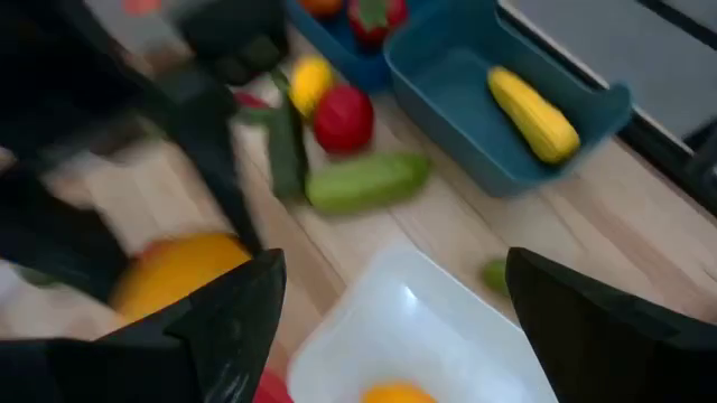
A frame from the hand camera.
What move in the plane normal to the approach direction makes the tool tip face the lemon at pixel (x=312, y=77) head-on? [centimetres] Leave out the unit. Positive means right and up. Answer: [-6.6, 4.5]
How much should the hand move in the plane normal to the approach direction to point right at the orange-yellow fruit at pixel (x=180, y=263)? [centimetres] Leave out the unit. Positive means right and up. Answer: [-8.9, -2.2]
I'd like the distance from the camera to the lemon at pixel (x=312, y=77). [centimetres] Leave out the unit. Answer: 38.5
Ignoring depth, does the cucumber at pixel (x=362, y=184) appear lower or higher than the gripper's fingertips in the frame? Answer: higher
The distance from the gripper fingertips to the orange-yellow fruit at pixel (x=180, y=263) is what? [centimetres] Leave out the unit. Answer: 10.0
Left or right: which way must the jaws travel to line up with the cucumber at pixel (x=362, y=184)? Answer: left
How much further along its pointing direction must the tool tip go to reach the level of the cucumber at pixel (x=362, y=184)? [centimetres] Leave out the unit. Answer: 23.3
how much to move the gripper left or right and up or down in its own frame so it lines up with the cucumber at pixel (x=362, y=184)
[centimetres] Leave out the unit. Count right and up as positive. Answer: [-1.3, -4.8]
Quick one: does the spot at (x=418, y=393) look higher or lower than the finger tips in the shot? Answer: lower
